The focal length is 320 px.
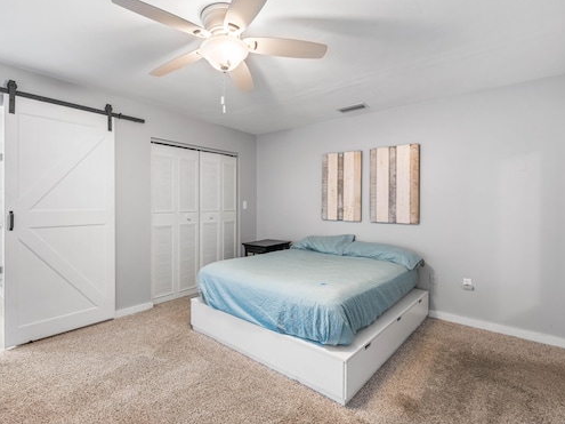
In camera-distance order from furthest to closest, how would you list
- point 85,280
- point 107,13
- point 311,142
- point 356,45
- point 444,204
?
point 311,142 > point 444,204 > point 85,280 > point 356,45 > point 107,13

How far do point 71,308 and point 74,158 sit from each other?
1475 mm

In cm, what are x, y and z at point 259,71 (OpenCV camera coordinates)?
(-21, -125, 276)

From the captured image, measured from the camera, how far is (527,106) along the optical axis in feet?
10.4

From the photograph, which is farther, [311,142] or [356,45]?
[311,142]

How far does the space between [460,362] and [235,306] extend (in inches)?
71.9

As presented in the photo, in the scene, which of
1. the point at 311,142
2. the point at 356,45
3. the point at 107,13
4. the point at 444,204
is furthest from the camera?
the point at 311,142

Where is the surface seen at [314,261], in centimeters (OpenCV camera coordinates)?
(33, 53, 352)

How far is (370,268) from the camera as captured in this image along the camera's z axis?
123 inches

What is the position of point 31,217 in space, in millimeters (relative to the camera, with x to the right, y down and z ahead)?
(-2279, 52, 2640)

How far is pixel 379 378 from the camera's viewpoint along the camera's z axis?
2361mm

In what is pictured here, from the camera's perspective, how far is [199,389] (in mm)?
2124

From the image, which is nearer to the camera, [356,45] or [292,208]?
[356,45]

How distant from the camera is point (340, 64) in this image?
8.77ft

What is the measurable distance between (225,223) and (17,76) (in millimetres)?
2986

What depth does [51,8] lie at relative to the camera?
1.74 m

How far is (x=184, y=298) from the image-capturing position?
406cm

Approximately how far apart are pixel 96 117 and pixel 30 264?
1562 mm

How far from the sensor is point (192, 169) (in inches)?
166

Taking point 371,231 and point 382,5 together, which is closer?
point 382,5

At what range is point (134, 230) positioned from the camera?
3.49 meters

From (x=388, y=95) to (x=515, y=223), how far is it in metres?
1.74

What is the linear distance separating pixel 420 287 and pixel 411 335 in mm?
744
